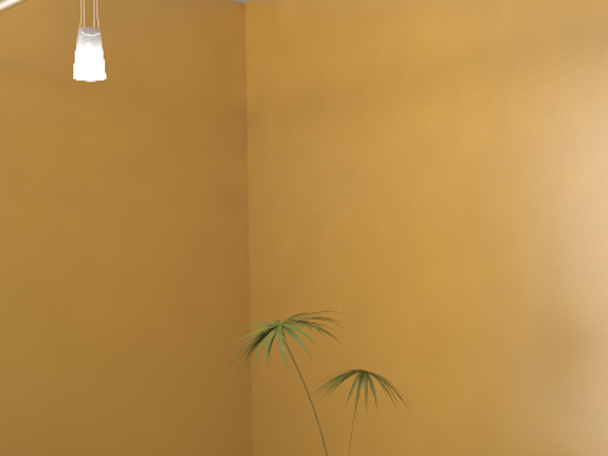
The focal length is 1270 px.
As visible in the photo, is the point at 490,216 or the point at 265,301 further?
the point at 265,301

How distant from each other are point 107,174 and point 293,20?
185 cm

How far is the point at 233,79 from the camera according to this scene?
10244 millimetres

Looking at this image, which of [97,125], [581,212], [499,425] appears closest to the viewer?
[581,212]

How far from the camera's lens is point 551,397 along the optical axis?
7618mm

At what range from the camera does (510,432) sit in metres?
7.87

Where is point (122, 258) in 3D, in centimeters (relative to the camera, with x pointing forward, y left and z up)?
(953, 133, -22)

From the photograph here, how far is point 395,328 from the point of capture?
28.8 ft

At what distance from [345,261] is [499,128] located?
176 centimetres

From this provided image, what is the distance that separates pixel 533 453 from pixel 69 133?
4.06 m

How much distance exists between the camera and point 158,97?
9817 mm

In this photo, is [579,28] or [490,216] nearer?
[579,28]

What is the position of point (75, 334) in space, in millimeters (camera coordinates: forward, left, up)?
(9258, 1626, -757)

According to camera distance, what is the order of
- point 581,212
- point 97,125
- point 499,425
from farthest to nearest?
1. point 97,125
2. point 499,425
3. point 581,212

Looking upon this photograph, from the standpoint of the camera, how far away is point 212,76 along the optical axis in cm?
1012

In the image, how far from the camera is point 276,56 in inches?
393

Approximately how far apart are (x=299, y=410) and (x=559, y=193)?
3.00 meters

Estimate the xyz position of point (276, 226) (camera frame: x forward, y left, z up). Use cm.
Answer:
(993, 21, 1)

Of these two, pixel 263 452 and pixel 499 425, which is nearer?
pixel 499 425

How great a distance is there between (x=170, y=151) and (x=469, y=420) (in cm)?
323

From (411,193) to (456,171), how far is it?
0.46 metres

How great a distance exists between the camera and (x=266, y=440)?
9.95m

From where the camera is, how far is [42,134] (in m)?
9.21
